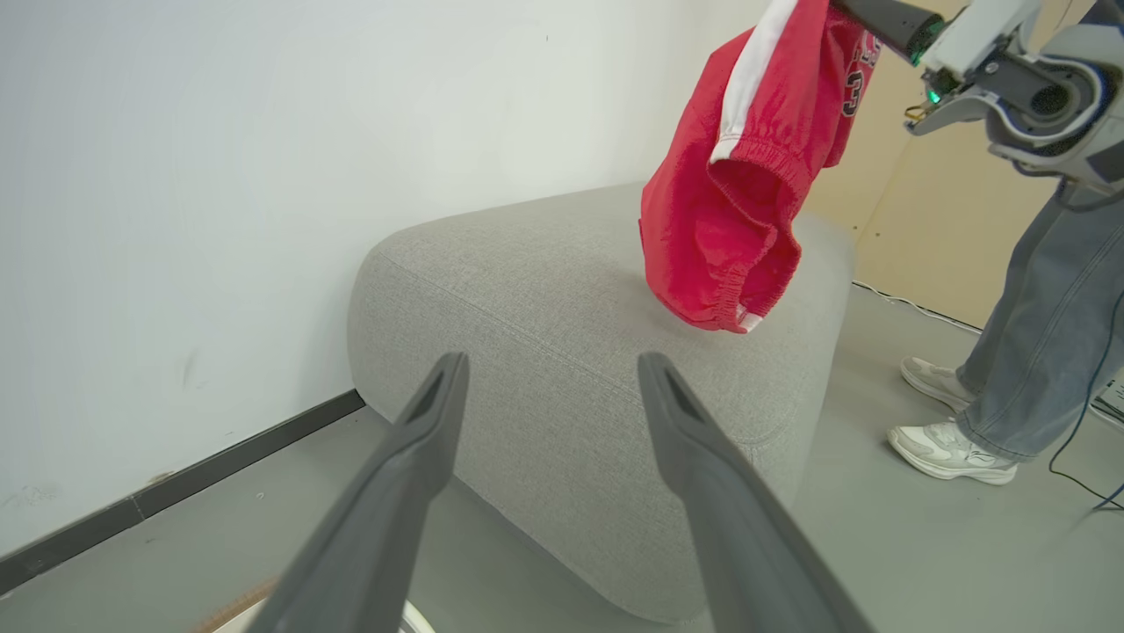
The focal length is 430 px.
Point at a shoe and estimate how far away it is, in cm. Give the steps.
Location: (934, 447)
Opposite edges: (948, 478), (954, 423)
Span in pixels = sqrt((954 - 948)^2 + (478 - 423)^2) = 55 px
Real span ≈ 10.5 cm
Depth = focal length * real span / span in pixels = 430 * 10.5 / 55 = 82.1 cm
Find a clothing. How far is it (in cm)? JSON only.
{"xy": [770, 111], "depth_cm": 27.0}
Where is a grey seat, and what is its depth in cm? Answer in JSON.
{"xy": [509, 284], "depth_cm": 44.0}
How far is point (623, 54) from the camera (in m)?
0.820
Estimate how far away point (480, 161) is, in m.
0.669
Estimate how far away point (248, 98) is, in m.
0.401
